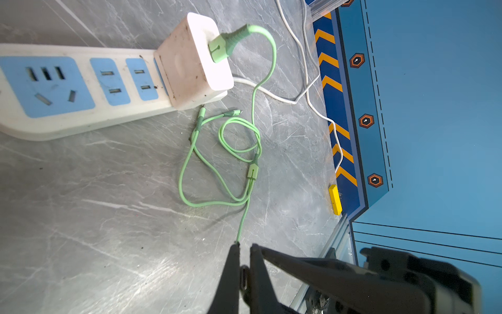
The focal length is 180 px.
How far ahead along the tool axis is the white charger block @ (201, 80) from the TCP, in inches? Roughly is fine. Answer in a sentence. The along-axis distance from the fingertips to the white charger block @ (201, 80) works out to 3 in.
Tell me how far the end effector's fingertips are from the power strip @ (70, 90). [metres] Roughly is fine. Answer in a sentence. Distance from the claw tips to the power strip @ (70, 90) is estimated at 0.15 m.
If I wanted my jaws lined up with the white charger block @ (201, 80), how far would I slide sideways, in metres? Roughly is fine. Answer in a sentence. The off-center distance of the white charger block @ (201, 80) from the gripper centerline is 0.03 m left.
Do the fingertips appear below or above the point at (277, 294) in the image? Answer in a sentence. In the image, the fingertips are above the point at (277, 294).
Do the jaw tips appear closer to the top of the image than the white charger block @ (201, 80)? No.
